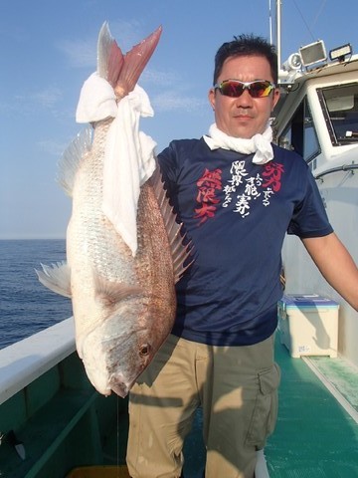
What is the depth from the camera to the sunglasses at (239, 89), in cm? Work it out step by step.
Opposite edges: (214, 88), (274, 89)
Actual size across the line of sight: about 15.4 cm
Size in the image = sqrt((274 - 214)^2 + (89 - 88)^2) = 60 px
Focal length: about 390 px
Depth = focal length * actual size / size in the image = 390 * 15.4 / 60 = 100.1 cm
